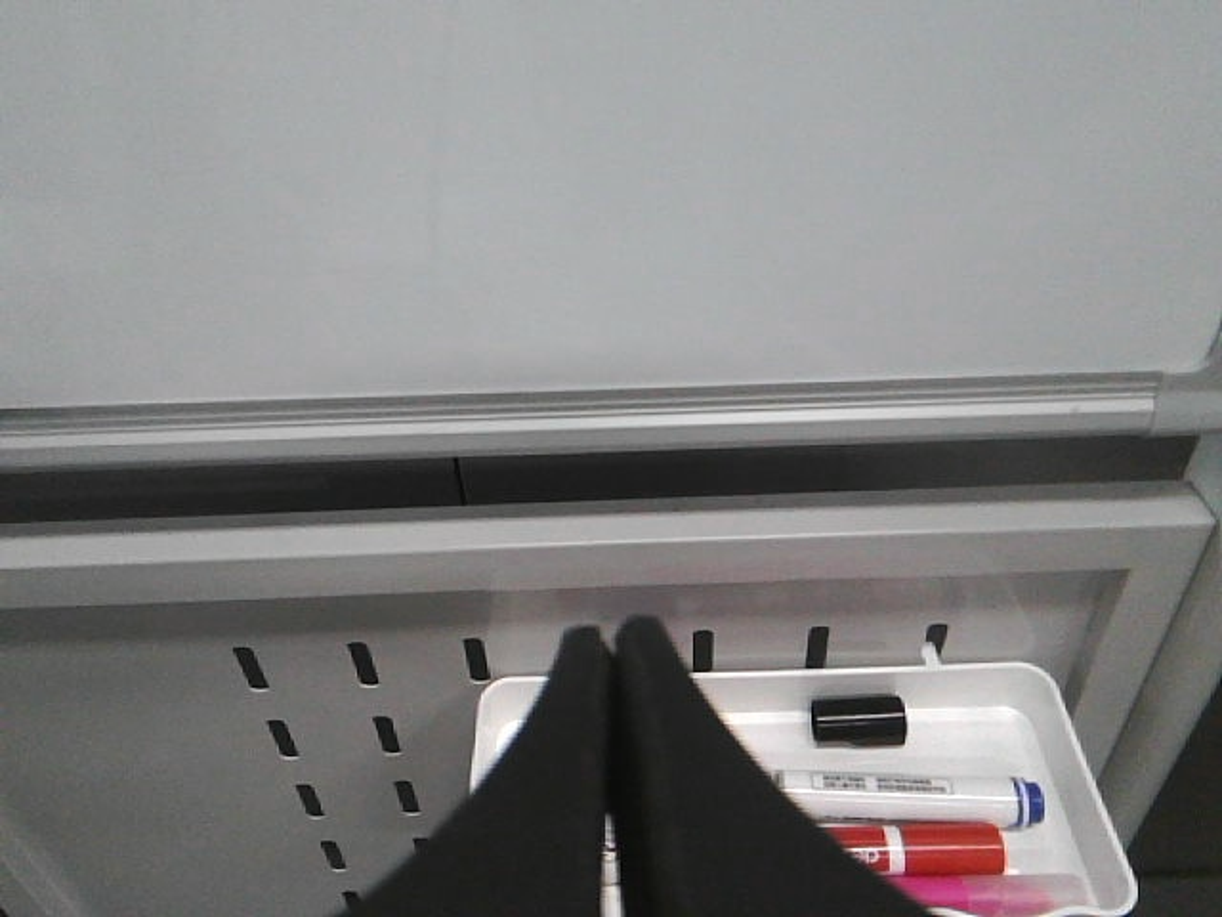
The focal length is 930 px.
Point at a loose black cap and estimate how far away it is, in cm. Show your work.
Location: (858, 721)
Edges: (810, 721), (907, 721)
Apparent size = 907 - 810 = 97 px
Physical size ≈ 3.2 cm
Distance from the camera = focal length · physical size / apparent size = 930 · 3.2 / 97 = 30.7 cm
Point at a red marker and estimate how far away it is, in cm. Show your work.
Location: (919, 847)
Edges: (915, 822), (915, 875)
Apparent size = 875 - 822 = 53 px
Physical size ≈ 1.6 cm
Distance from the camera = focal length · physical size / apparent size = 930 · 1.6 / 53 = 28.1 cm
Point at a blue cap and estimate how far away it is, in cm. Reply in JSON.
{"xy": [1033, 803], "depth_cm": 29.9}
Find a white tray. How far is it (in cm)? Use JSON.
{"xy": [1066, 738], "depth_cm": 30.8}
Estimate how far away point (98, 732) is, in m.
0.346
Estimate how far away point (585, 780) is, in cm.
7.9
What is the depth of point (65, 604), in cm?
29.4
